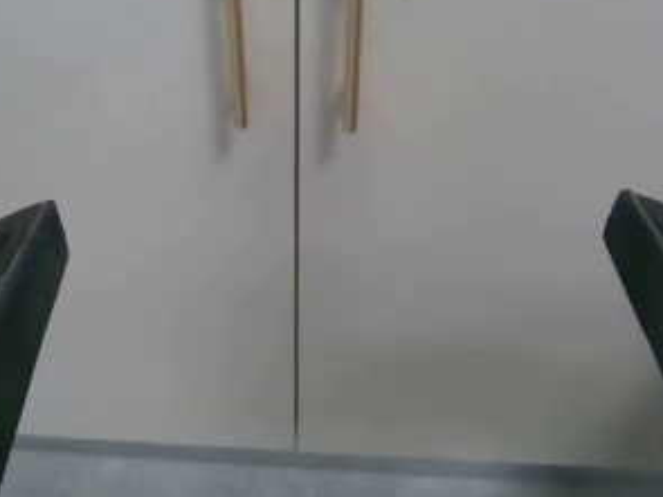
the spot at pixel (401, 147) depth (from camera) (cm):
59.0
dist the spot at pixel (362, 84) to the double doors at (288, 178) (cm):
10.7
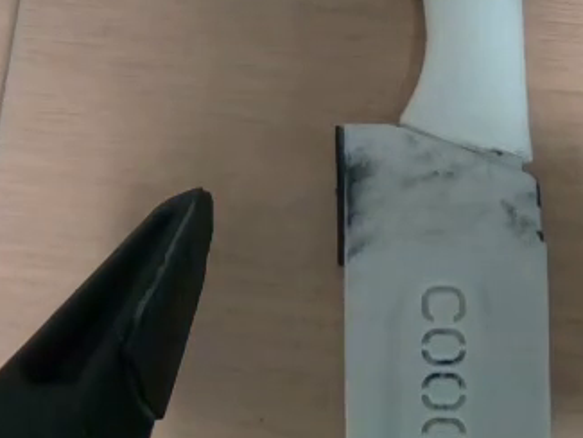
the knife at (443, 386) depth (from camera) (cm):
11.2
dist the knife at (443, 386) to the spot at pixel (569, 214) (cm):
5.1
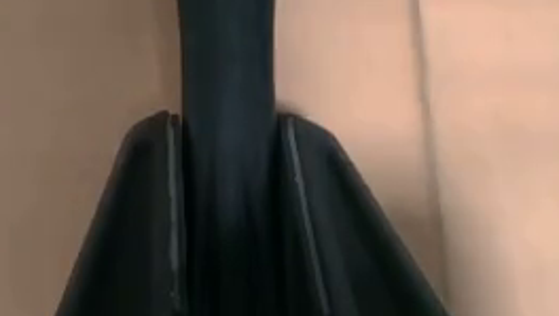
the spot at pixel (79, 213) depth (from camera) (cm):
13.4
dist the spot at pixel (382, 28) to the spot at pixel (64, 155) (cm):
7.7
